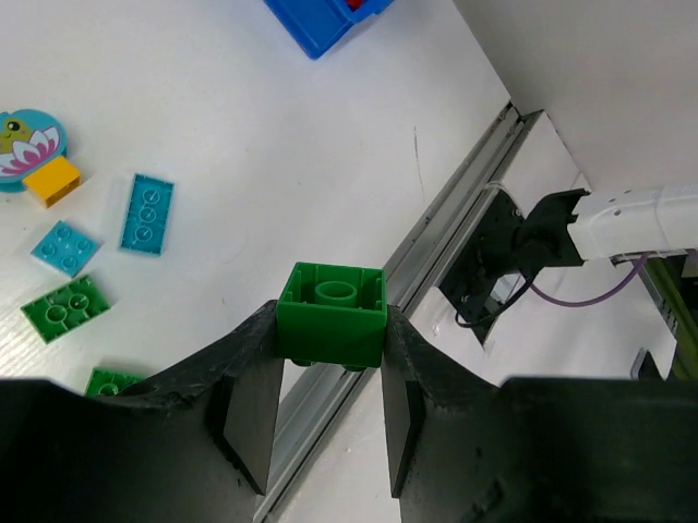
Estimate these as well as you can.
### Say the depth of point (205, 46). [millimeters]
about 412 mm

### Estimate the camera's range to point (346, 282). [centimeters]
about 15.6 cm

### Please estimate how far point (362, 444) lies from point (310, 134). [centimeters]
about 33.9 cm

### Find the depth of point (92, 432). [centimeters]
about 4.4 cm

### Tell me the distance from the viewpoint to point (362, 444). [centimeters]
about 45.7 cm

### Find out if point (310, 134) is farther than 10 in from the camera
yep

